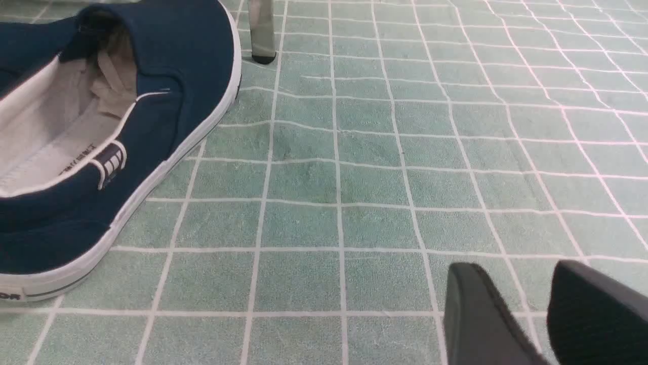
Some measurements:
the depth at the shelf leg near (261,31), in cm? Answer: 43.0cm
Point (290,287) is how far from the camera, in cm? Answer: 27.2cm
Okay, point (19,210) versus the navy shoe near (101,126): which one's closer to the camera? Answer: point (19,210)
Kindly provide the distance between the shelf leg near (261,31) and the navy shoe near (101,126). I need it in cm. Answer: 17.5cm
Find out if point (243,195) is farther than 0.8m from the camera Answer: no
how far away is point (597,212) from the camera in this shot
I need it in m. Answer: 0.334m
